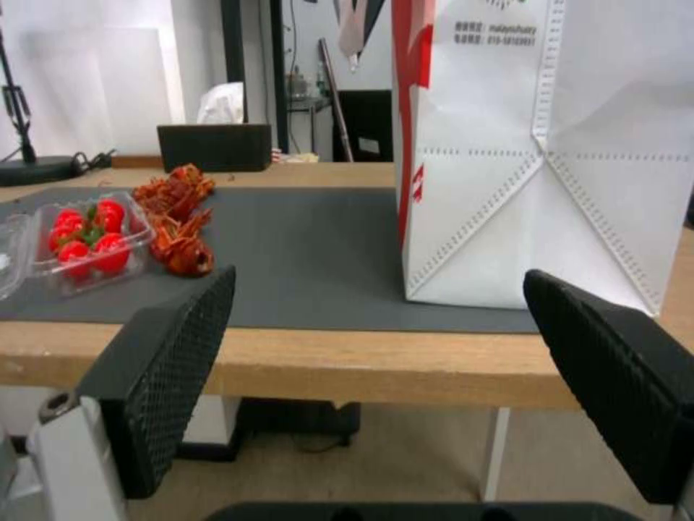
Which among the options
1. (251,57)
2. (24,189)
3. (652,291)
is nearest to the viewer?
(652,291)

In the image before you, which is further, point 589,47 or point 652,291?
point 652,291

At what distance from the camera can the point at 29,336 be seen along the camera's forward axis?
0.271 meters

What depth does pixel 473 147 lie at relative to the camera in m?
0.263

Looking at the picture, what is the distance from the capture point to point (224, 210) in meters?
0.538

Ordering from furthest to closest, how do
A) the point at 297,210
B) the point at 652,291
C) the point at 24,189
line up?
the point at 24,189
the point at 297,210
the point at 652,291

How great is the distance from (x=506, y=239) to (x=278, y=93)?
1308 mm

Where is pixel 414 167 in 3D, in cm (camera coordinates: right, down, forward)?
(5.0, -5.6, 26.9)

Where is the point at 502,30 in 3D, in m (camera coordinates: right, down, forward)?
(0.106, -0.122, 0.241)

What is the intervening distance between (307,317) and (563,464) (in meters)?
1.379

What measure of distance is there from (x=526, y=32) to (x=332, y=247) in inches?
9.78

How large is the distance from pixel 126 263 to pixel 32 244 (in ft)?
0.370

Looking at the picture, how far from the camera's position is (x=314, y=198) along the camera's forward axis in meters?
0.589

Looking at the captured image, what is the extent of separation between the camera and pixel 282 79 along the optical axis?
4.653ft

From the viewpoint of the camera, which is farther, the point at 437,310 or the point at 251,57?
the point at 251,57

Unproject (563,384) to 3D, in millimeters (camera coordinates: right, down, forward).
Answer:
(144, 60, 235)

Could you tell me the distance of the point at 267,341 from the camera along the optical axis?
26.7 centimetres

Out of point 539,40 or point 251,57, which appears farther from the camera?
point 251,57

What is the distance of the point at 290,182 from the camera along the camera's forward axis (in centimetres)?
68.9

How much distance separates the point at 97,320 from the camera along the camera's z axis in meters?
0.290

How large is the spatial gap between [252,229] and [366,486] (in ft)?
3.164

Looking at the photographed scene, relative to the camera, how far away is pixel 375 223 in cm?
48.3

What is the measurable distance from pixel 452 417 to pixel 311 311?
129.5 cm
